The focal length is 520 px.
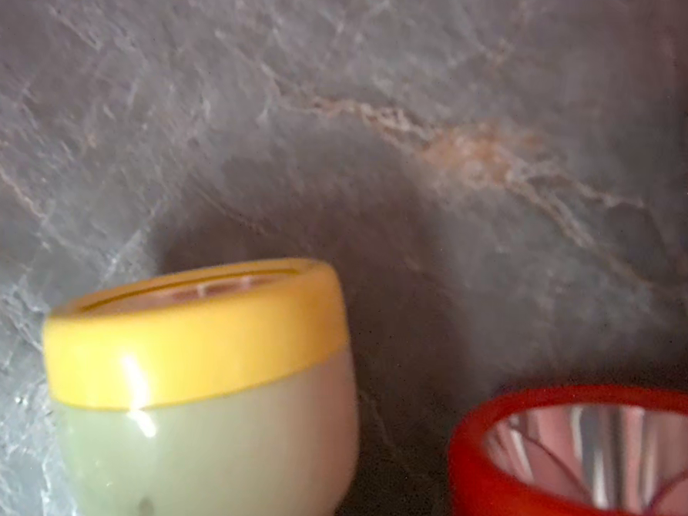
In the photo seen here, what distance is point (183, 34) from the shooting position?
0.329ft

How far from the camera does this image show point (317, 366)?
67 millimetres

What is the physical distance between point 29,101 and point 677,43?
0.121 meters

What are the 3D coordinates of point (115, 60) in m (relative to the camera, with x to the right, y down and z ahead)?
(-0.047, -0.037, 0.100)

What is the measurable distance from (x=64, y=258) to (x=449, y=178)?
7.9 cm

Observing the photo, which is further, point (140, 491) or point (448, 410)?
point (448, 410)

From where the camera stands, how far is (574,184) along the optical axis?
10.3 centimetres

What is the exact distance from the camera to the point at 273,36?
0.331 feet

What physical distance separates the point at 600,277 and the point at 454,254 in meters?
0.025

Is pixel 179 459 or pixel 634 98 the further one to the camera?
pixel 634 98

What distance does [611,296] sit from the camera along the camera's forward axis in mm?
104

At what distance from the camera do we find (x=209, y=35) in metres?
0.100

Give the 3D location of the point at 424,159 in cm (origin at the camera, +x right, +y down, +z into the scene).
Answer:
(1.4, -1.7, 10.2)

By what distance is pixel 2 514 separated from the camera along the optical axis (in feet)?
0.337

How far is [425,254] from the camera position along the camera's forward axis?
10.3cm

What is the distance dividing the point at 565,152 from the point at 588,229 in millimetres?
14

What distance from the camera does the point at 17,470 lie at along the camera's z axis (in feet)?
0.336

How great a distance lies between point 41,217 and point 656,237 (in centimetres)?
11.8

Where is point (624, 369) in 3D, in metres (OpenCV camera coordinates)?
(0.049, 0.019, 0.104)
